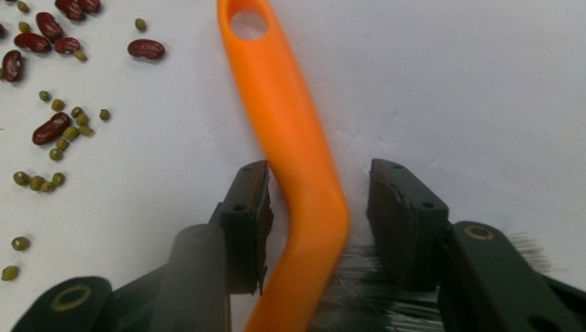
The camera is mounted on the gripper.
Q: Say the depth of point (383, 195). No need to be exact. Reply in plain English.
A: Along the camera's viewing axis, point (383, 195) is 0.08 metres out.
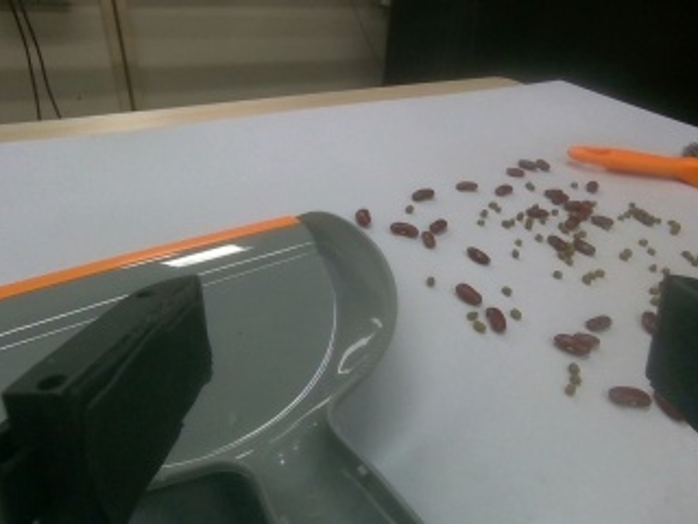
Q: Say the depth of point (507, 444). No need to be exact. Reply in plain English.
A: Along the camera's viewing axis, point (507, 444) is 0.17 metres out.
